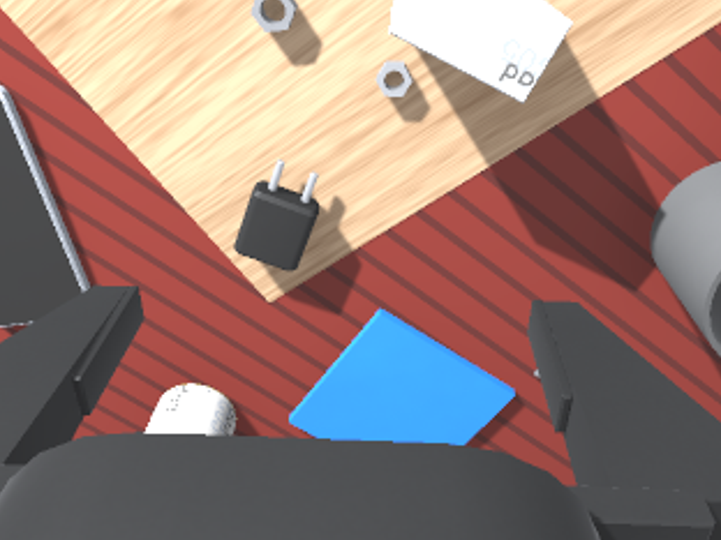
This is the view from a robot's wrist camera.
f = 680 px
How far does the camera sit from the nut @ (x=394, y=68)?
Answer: 34.2 centimetres
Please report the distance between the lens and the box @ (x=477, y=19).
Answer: 27.5 centimetres
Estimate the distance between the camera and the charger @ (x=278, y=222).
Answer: 37.4 centimetres
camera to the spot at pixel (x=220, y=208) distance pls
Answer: 39.5 centimetres
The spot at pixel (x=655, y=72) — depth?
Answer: 34.6 centimetres
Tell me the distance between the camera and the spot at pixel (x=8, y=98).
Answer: 36.5 centimetres
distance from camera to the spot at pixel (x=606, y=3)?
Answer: 33.0 centimetres
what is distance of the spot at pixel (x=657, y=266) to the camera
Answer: 39.9 centimetres
